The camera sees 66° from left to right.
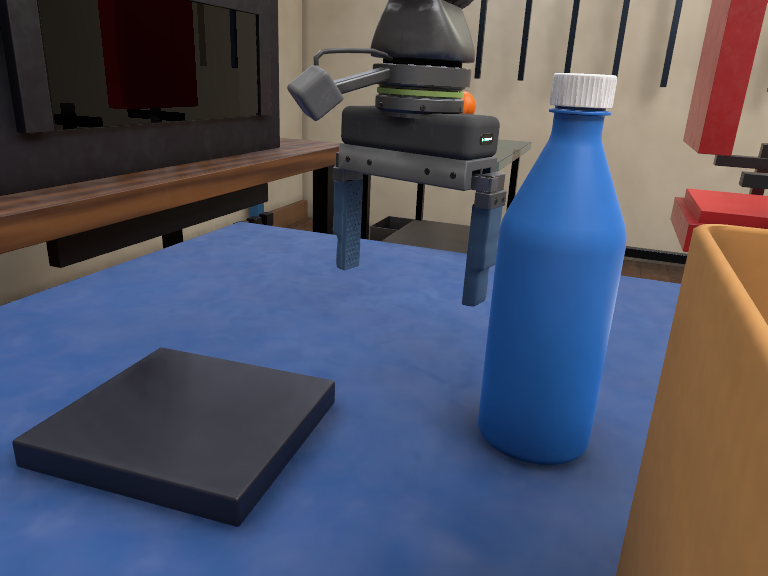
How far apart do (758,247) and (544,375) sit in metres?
0.146

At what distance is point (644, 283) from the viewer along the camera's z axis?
0.696 meters

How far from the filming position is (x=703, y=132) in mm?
1765

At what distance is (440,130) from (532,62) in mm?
3226

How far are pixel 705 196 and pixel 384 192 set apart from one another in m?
2.110

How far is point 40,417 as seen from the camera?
379mm

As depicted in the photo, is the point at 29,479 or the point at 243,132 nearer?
the point at 29,479

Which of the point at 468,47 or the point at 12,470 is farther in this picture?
the point at 468,47

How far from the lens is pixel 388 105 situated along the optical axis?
407mm

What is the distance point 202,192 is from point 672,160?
111.91 inches

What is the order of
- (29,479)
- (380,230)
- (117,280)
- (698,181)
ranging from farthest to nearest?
(698,181)
(380,230)
(117,280)
(29,479)

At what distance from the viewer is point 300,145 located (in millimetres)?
1697

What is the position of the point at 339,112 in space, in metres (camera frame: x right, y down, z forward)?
(-0.284, -1.121, 3.791)

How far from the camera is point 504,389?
13.68 inches

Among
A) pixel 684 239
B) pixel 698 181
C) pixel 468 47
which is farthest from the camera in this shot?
pixel 698 181

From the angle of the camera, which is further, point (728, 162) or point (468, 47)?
point (728, 162)

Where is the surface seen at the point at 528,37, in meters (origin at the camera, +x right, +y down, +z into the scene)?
(0.775, -1.343, 3.183)

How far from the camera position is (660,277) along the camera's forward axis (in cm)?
314.9

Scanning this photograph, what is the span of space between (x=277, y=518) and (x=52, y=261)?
2.842 feet

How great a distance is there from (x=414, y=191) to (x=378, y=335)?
130.76 inches

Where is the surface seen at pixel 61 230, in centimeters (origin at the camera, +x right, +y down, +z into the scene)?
(-47.3, -8.4, 87.2)

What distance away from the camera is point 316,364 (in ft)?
1.525

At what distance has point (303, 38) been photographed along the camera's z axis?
3.729 m
